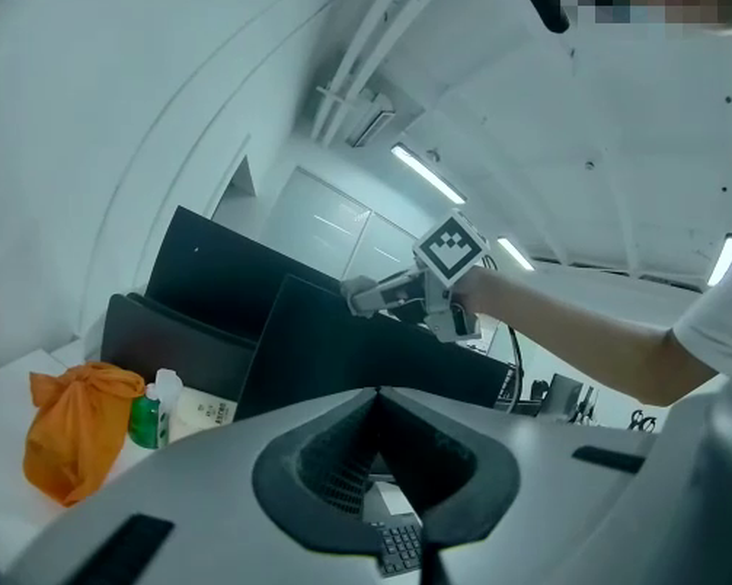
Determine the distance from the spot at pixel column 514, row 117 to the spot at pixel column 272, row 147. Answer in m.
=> 2.66 metres
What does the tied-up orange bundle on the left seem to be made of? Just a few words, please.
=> Soft fabric or thin plastic
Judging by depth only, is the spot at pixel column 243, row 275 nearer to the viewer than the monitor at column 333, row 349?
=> no
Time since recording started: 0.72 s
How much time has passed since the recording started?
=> 0.72 s have passed since the recording started.
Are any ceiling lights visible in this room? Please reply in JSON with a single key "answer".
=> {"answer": "yes"}
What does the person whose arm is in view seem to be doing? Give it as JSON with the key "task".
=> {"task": "holding up a gripper-like device with a square black-and-white marker on it, near the dark screens"}
